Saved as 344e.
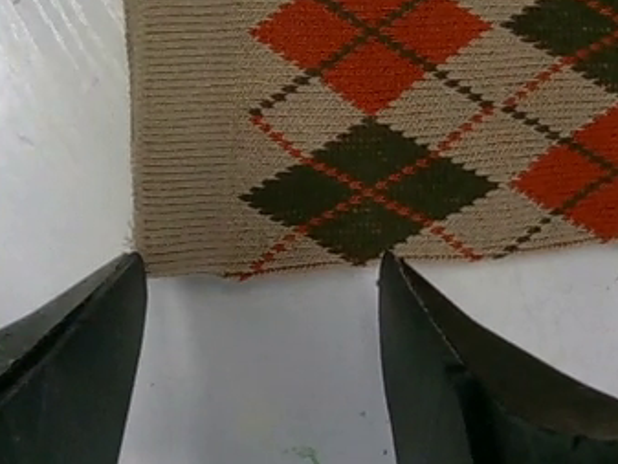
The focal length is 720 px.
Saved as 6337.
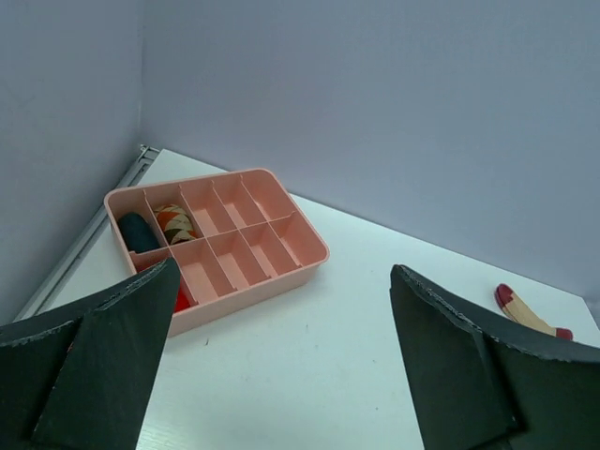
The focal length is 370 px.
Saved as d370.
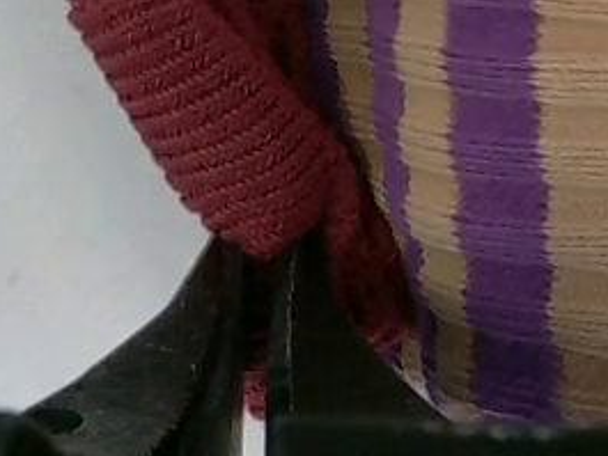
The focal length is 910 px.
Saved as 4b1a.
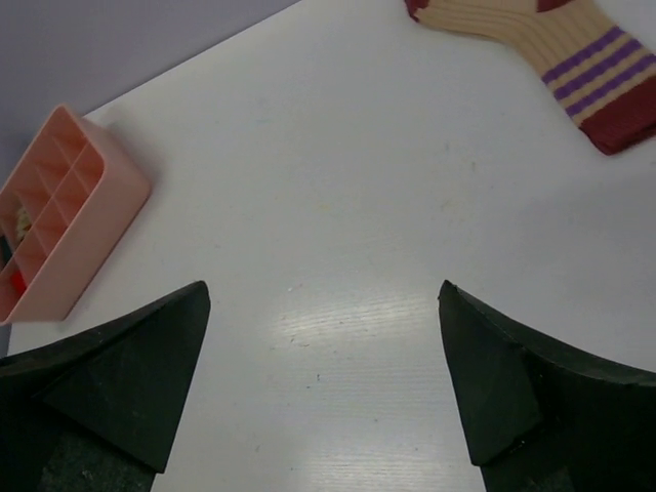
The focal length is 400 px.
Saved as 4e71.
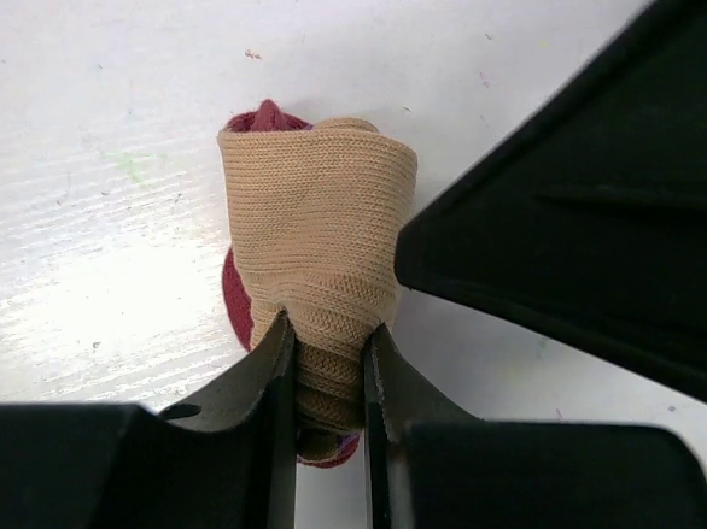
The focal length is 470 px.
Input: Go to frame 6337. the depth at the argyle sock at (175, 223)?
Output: The distance between the lens and the argyle sock at (175, 223) is 58.2 centimetres.
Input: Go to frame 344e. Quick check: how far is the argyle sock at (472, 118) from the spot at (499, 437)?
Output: The Euclidean distance from the argyle sock at (472, 118) to the spot at (499, 437) measures 11.8 centimetres.
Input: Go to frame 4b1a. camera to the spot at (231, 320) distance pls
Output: The spot at (231, 320) has a depth from the camera of 49.3 centimetres.
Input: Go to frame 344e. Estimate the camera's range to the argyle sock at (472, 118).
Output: The distance between the lens and the argyle sock at (472, 118) is 17.1 centimetres.
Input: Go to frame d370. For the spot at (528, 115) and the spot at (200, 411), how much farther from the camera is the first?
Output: Relative to the spot at (200, 411), the spot at (528, 115) is further back by 2.3 centimetres.
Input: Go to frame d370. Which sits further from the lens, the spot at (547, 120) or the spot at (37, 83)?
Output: Between the spot at (547, 120) and the spot at (37, 83), the one that lies farther from the camera is the spot at (37, 83).
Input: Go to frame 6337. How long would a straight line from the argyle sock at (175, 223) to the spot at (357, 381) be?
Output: Measured in 3D, the distance from the argyle sock at (175, 223) to the spot at (357, 381) is 38.2 centimetres.
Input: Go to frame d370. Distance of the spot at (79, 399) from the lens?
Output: The depth of the spot at (79, 399) is 8.2 centimetres.
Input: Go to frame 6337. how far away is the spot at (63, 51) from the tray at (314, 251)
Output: The real-world distance between the tray at (314, 251) and the spot at (63, 51) is approximately 45.2 centimetres.
